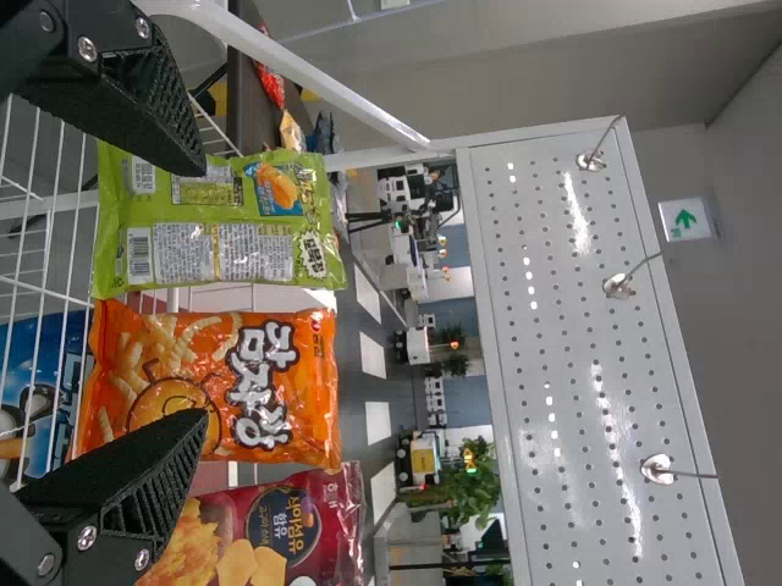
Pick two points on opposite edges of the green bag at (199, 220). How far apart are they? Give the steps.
Real size: about 22.7 cm
Edge pixels: (99, 220), (331, 220)
Apparent size = 331 - 99 = 232 px
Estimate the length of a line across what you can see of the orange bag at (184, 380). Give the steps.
Real size: about 21.8 cm
Edge pixels: (91, 376), (336, 389)
Apparent size = sqrt((336 - 91)^2 + (389 - 376)^2) = 245 px
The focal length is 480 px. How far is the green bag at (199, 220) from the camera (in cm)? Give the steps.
Depth = focal length * real size / apparent size = 480 * 22.7 / 232 = 47.0 cm
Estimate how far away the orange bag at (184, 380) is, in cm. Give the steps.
Depth = focal length * real size / apparent size = 480 * 21.8 / 245 = 42.7 cm
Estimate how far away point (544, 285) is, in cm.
49.5
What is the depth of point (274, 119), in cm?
153.0
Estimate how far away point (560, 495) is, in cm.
44.2
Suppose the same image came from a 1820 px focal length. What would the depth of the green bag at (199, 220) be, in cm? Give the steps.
Depth = focal length * real size / apparent size = 1820 * 22.7 / 232 = 178.1 cm
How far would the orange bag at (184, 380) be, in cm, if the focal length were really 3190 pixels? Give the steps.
Depth = focal length * real size / apparent size = 3190 * 21.8 / 245 = 283.8 cm
